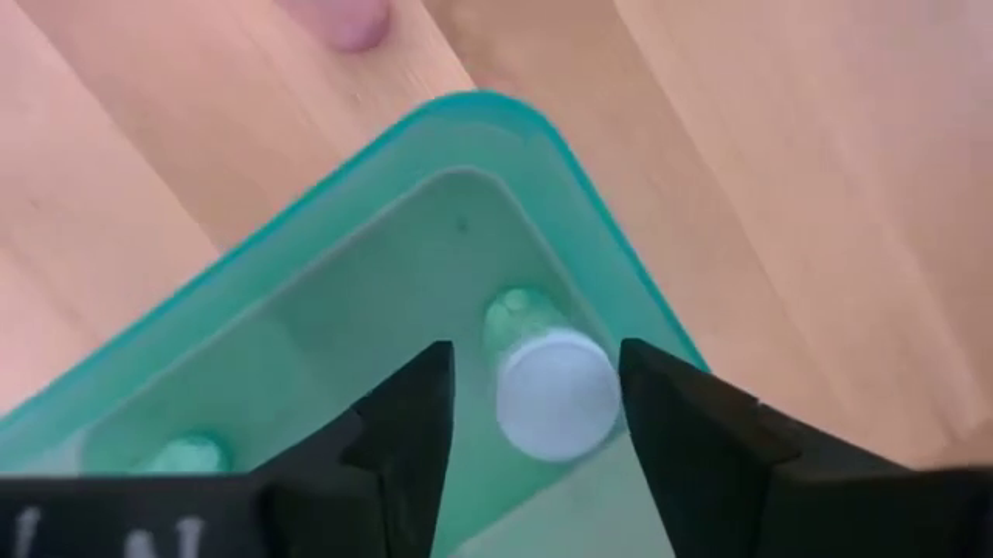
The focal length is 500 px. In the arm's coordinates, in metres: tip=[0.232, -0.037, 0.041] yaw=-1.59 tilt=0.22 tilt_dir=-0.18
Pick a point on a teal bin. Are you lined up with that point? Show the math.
Teal bin: pixel (456, 219)
Spot straight below the gripper: (543, 364)
Offset right in the image: about -0.021 m
Offset up in the image: about 0.030 m
Image right, in the arm's axes = (cos(yaw), sin(yaw)) = (cos(-1.59), sin(-1.59)) = (-0.019, -1.000)
Image up, in the arm's axes = (-sin(yaw), cos(yaw)) = (1.000, -0.019)
Move = offset right * image right + offset up * image up = -0.021 * (-0.019, -1.000) + 0.030 * (1.000, -0.019) = (0.030, 0.020) m
Goal = tip + move = (0.232, -0.037) + (0.030, 0.020) = (0.262, -0.017) m
Distance to move = sqrt(0.030^2 + 0.020^2) = 0.036 m
Lined up (within 0.02 m)? 0.036 >= 0.02, so no
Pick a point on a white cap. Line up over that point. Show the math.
White cap: pixel (556, 374)
Spot straight below the gripper: (543, 364)
Offset right in the image: about 0.001 m
Offset up in the image: about 0.002 m
Image right, in the arm's axes = (cos(yaw), sin(yaw)) = (cos(-1.59), sin(-1.59)) = (-0.019, -1.000)
Image up, in the arm's axes = (-sin(yaw), cos(yaw)) = (1.000, -0.019)
Move = offset right * image right + offset up * image up = 0.001 * (-0.019, -1.000) + 0.002 * (1.000, -0.019) = (0.002, -0.001) m
Goal = tip + move = (0.232, -0.037) + (0.002, -0.001) = (0.234, -0.038) m
Distance to move = sqrt(0.002^2 + (-0.001)^2) = 0.002 m
Lined up before the move (within 0.02 m)? 0.002 < 0.02, so yes
